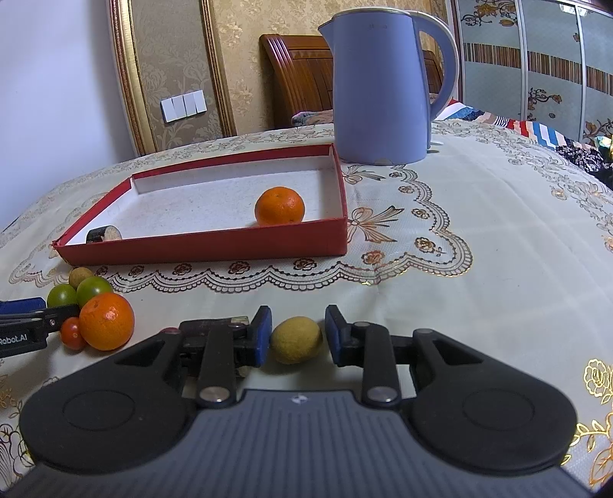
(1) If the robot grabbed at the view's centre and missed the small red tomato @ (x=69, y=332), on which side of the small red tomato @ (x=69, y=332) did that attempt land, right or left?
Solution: right
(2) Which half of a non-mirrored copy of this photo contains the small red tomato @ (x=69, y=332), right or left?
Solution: left
